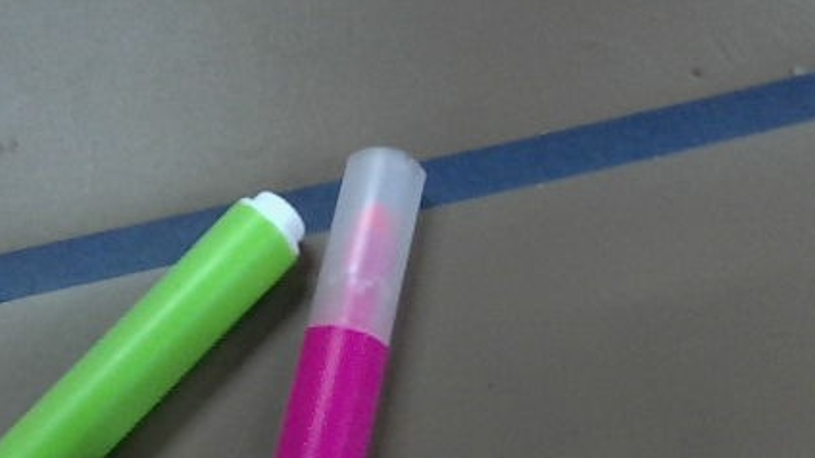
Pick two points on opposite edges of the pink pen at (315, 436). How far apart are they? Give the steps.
Actual size: about 1.5 cm
Edge pixels: (283, 429), (365, 449)
Size in pixels = sqrt((365 - 283)^2 + (449 - 429)^2) = 84 px
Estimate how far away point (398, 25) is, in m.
0.191
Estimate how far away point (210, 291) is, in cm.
16.1
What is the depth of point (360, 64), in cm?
18.8
